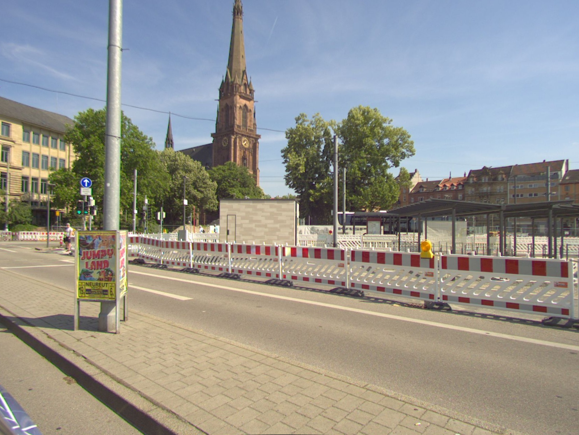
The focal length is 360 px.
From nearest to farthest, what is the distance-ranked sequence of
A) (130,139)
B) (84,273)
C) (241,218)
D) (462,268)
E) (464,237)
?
(462,268), (84,273), (241,218), (464,237), (130,139)

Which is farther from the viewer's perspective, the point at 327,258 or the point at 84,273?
the point at 84,273

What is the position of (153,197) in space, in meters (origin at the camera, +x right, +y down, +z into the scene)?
(-22.41, -3.16, 59.27)

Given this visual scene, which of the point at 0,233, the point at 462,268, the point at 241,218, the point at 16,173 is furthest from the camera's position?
the point at 16,173

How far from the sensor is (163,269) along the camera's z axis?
13.8 metres

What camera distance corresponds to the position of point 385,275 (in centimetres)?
1320

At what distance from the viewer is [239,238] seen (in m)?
17.4

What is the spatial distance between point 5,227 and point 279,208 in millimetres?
50215

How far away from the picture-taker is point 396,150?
56.3 m

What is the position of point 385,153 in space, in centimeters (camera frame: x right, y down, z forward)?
(1491, -960, 5631)

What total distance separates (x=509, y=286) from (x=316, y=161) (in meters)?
47.5

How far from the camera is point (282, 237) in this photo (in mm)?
17226

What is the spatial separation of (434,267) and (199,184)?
65.0 m

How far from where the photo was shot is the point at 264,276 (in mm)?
10500

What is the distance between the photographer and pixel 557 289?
1083cm

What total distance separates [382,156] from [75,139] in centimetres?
4735

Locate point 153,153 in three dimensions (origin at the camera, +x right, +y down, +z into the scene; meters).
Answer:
(-22.28, -10.15, 58.99)

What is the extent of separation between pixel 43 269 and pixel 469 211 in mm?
16132

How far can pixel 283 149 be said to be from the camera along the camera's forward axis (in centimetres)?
6616

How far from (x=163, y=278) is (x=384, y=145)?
53750 millimetres

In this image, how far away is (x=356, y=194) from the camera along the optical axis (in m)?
55.9

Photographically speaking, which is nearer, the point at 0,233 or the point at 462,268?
the point at 462,268

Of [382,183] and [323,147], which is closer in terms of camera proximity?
[382,183]
